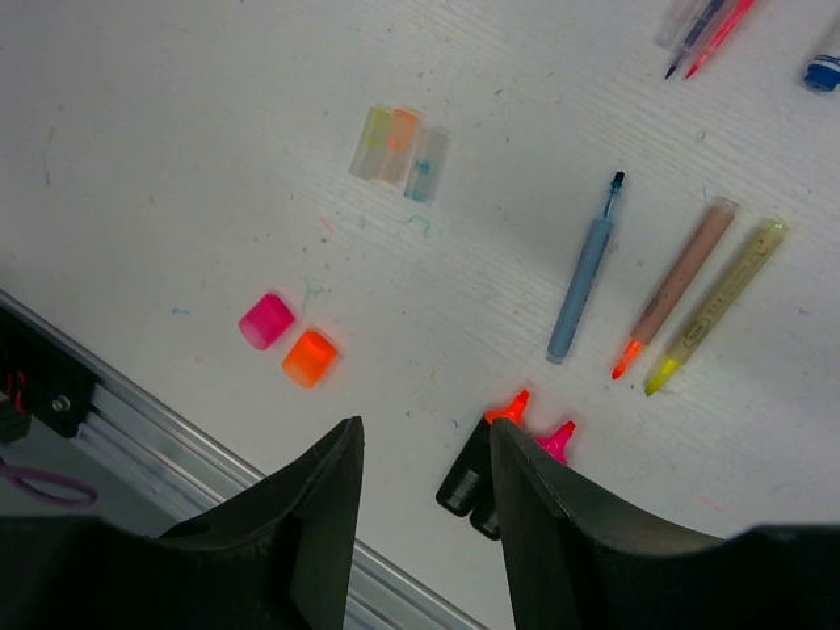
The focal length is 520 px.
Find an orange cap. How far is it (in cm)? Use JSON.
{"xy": [307, 361], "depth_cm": 33.3}
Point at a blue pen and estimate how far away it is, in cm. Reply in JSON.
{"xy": [591, 259], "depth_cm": 26.6}
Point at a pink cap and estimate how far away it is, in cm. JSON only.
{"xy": [269, 315], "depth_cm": 33.4}
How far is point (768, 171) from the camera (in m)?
0.239
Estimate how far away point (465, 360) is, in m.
0.312
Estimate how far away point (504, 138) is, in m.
0.271
